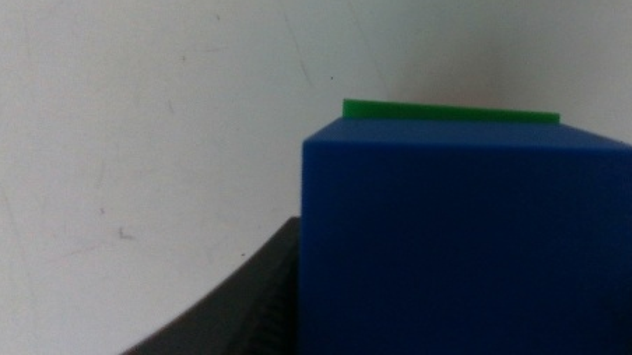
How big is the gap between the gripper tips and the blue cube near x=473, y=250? 2.1 centimetres
